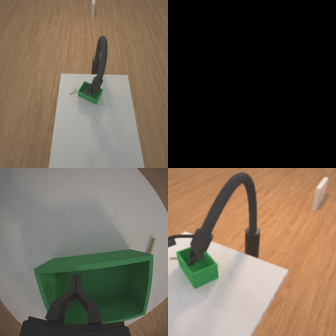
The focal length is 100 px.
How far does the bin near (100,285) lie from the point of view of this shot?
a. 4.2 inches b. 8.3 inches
b.
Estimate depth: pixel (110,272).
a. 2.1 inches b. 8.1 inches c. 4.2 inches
b.
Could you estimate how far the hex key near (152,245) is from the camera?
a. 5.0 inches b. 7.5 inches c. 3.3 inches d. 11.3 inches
b.
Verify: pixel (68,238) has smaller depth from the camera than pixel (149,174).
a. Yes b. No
a.
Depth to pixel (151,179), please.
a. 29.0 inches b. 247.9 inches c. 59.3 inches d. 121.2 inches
a.
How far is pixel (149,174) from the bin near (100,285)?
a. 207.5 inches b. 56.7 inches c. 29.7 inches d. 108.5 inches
b.
